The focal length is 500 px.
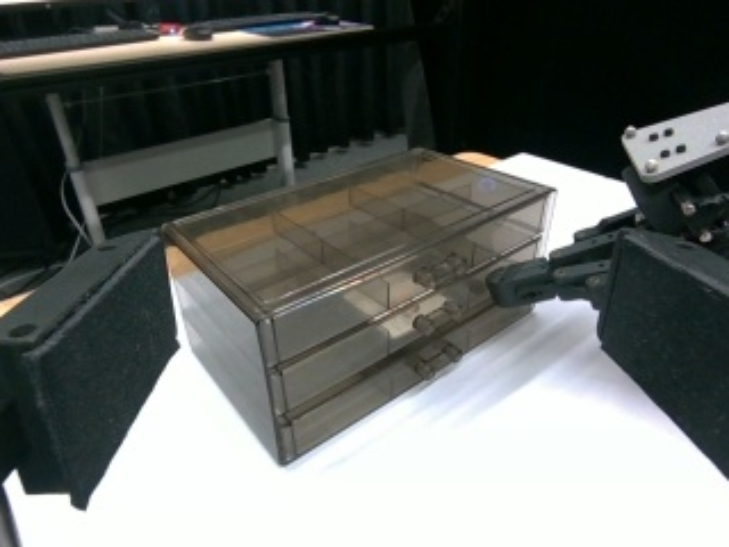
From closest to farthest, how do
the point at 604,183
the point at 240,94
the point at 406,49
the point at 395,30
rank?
the point at 604,183
the point at 395,30
the point at 406,49
the point at 240,94

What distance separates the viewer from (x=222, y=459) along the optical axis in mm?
283

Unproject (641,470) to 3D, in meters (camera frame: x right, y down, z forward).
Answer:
(0.150, 0.107, 0.271)

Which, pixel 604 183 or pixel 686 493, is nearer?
pixel 686 493

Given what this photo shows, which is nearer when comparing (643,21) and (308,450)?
(308,450)

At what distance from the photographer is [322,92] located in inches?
101.96

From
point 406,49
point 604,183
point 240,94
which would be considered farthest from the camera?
point 240,94

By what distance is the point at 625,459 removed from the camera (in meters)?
0.28

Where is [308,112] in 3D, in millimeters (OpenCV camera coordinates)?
(-293, -839, 2577)

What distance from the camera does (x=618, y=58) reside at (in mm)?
1207

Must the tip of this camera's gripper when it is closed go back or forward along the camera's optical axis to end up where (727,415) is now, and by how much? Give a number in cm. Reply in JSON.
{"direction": "back", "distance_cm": 3.7}

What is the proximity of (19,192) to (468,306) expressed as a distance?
167.1cm

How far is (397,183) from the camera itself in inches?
16.10

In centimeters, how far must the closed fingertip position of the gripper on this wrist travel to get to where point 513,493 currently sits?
20.2

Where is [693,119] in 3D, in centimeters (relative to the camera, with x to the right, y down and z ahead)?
(17.3, -8.1, 26.4)

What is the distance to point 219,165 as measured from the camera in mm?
1844

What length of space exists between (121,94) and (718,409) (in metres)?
2.16

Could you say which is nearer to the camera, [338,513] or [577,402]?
[338,513]

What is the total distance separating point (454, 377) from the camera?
0.34 metres

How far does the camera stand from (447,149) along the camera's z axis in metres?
1.71

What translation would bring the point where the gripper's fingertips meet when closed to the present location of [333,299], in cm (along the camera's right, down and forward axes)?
(-2.3, 1.1, 14.1)

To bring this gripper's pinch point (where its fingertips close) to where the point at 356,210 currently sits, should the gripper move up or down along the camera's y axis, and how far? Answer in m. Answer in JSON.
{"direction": "up", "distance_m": 0.050}

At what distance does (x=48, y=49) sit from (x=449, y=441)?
1375 millimetres

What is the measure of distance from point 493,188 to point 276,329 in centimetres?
21.4

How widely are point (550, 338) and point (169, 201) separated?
2089 mm

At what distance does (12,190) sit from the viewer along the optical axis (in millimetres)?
1506

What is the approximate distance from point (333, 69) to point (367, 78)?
24.9 cm
